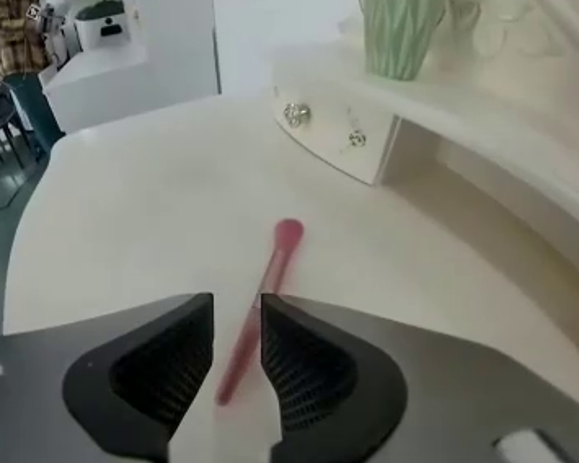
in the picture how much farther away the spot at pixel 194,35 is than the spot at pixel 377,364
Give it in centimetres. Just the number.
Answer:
53.4
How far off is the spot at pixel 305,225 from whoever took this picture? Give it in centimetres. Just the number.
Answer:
20.0
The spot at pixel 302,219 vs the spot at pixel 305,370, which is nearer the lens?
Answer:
spot at pixel 305,370
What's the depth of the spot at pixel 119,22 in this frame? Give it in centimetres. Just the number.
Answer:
115.1
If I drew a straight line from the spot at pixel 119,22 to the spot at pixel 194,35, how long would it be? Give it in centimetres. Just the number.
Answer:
145.2
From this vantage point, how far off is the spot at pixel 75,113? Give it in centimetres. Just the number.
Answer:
58.1
